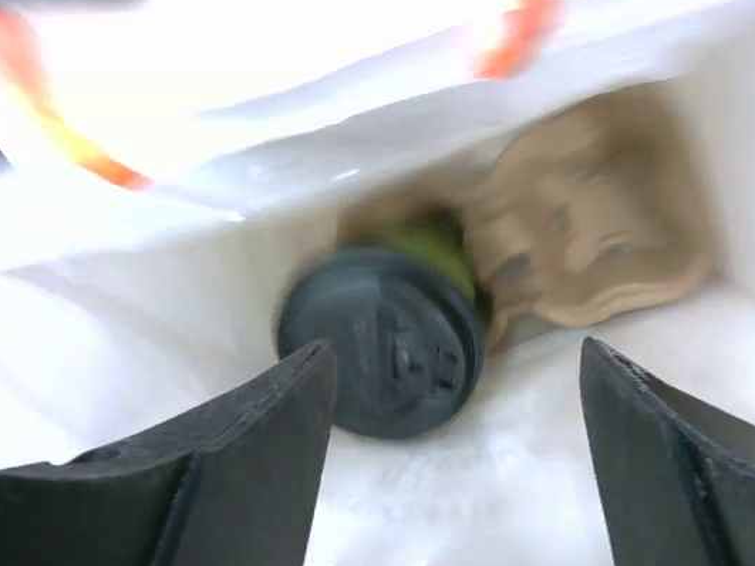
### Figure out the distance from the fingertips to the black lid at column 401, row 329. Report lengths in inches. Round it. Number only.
3

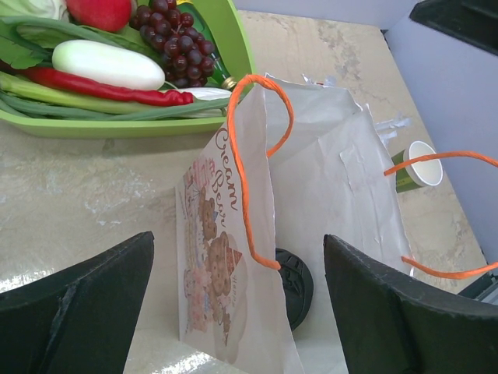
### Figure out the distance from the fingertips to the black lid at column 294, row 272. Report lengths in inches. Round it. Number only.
8

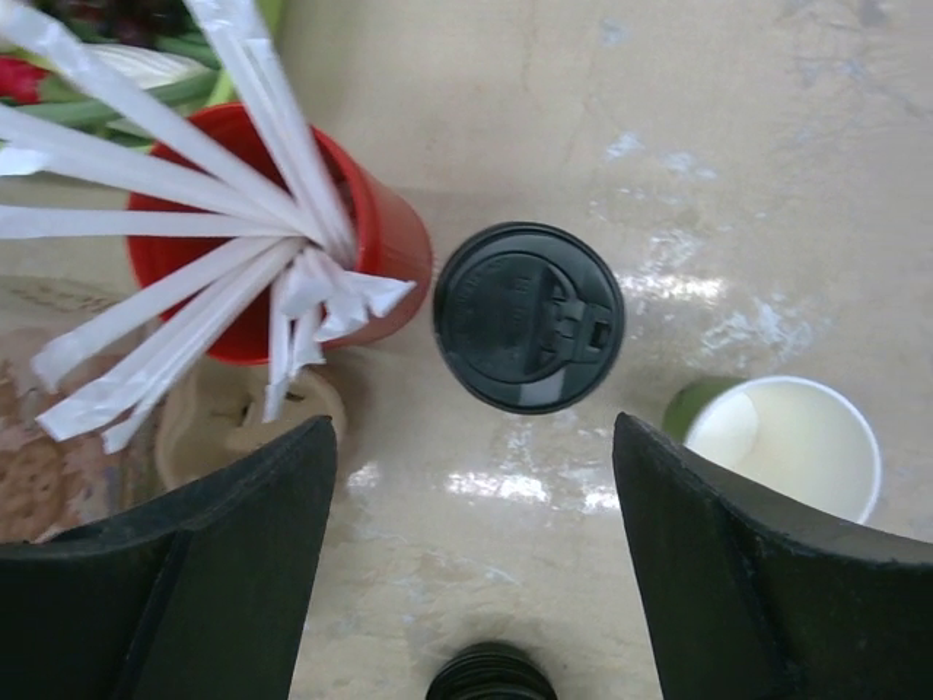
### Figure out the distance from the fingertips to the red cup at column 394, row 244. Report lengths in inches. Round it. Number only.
6

